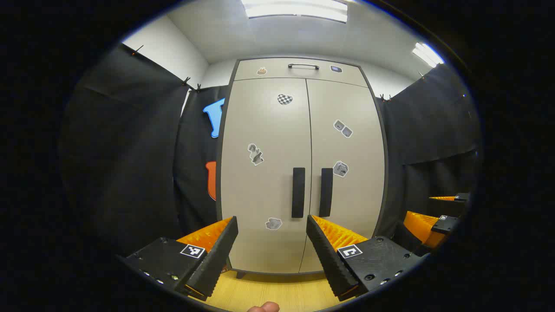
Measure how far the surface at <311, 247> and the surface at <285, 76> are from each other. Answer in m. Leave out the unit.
0.634
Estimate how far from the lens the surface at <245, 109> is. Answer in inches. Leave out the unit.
14.7
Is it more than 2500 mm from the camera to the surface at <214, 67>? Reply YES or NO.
NO.
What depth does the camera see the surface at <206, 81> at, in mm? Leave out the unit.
1187
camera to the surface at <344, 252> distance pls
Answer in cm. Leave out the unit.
6.1
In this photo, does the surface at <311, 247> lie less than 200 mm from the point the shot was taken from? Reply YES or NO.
NO.
